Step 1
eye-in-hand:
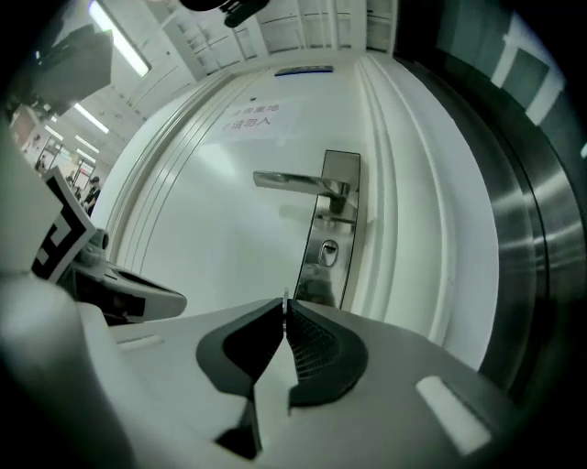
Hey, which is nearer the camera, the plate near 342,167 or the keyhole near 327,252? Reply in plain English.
Comparing the plate near 342,167 and the keyhole near 327,252, the smaller distance from the camera belongs to the keyhole.
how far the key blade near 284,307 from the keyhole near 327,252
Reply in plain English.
The distance from the key blade near 284,307 to the keyhole near 327,252 is 11.3 cm.
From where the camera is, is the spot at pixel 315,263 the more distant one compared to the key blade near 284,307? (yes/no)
yes
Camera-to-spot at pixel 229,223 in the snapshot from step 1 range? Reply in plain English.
The distance from the camera to the spot at pixel 229,223 in the snapshot from step 1 is 25.2 cm.
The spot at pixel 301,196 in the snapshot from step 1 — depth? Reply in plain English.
Relative to the camera, the spot at pixel 301,196 in the snapshot from step 1 sits at a depth of 24.0 cm.
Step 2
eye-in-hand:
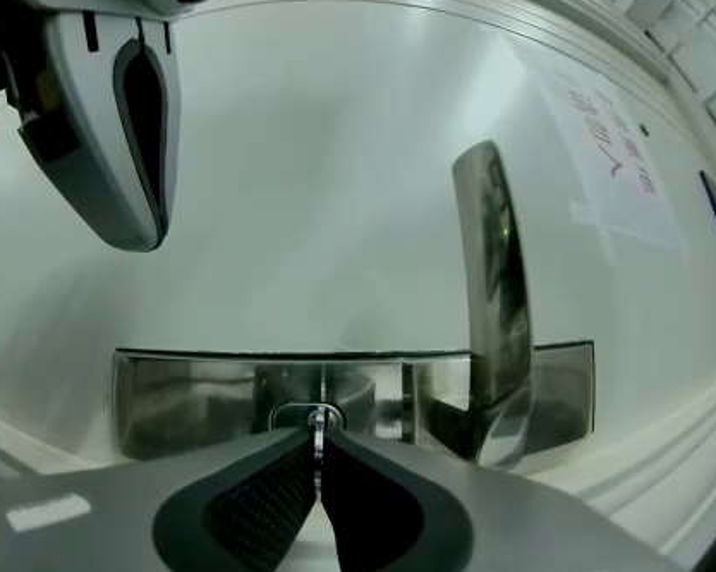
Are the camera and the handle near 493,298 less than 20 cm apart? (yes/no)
yes
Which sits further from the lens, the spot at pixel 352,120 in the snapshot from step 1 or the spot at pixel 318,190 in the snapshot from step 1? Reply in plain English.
When the spot at pixel 318,190 in the snapshot from step 1 and the spot at pixel 352,120 in the snapshot from step 1 are compared by camera distance, the farther is the spot at pixel 352,120 in the snapshot from step 1.
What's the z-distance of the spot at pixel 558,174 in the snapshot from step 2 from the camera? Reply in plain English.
The distance between the lens and the spot at pixel 558,174 in the snapshot from step 2 is 19.9 cm.
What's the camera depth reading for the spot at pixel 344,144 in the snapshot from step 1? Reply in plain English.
The distance between the lens and the spot at pixel 344,144 in the snapshot from step 1 is 25.7 cm.
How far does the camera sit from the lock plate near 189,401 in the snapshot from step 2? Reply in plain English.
Looking through the camera, the lock plate near 189,401 in the snapshot from step 2 is about 11.8 cm away.
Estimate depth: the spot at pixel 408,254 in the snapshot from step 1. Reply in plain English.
The depth of the spot at pixel 408,254 in the snapshot from step 1 is 14.1 cm.
